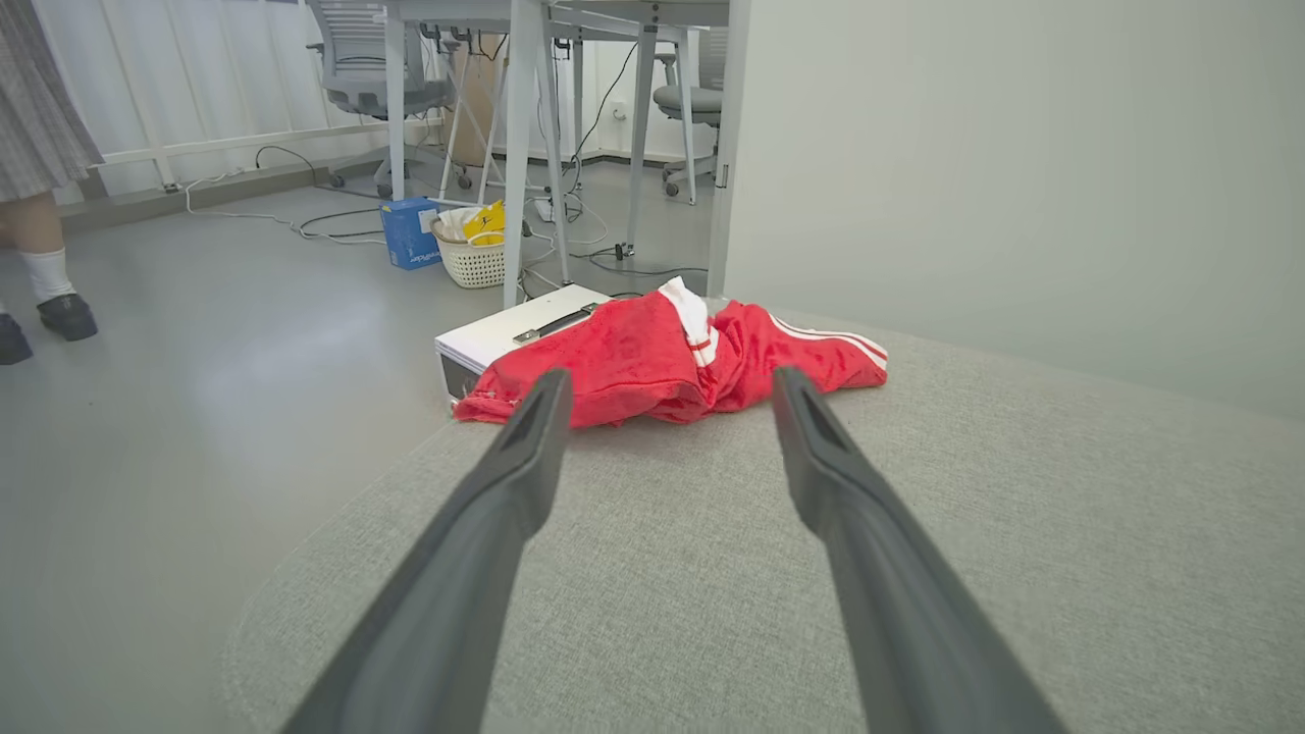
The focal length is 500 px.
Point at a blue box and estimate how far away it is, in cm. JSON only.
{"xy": [410, 241], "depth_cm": 158.3}
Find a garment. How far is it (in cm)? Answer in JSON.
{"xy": [668, 363], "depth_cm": 29.9}
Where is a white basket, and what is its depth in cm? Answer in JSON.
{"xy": [473, 263], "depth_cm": 143.3}
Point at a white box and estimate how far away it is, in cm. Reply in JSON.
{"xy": [477, 343], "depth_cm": 85.4}
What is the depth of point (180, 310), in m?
1.42
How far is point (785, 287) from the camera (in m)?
0.79
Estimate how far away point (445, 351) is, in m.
0.86
